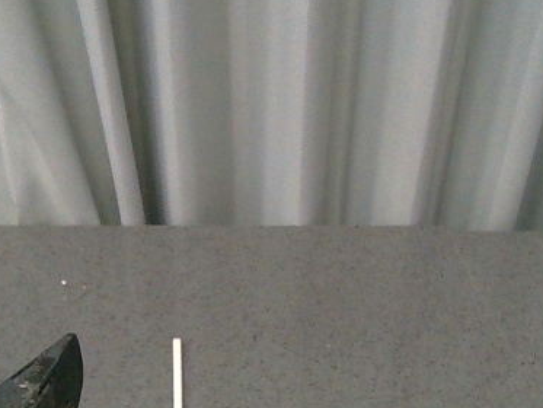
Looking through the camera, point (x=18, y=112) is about 0.61 m away.
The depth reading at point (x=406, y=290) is 0.59 m.
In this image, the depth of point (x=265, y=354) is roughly 0.50 m.
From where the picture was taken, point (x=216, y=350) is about 0.50 m away.
